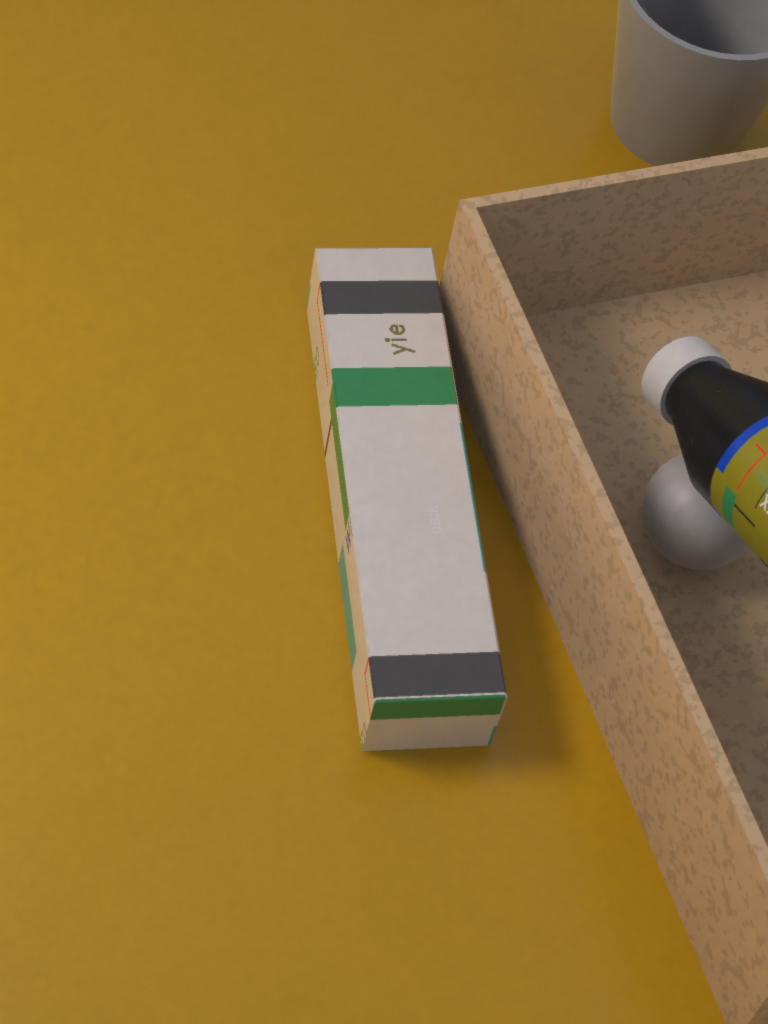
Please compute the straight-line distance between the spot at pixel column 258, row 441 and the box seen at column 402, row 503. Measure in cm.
7.7 cm

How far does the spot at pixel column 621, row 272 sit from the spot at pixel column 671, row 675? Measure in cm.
21.8 cm

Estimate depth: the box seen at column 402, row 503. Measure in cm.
78.8 cm

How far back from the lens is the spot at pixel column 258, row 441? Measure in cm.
83.8 cm

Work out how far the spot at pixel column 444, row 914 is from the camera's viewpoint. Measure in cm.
74.2 cm

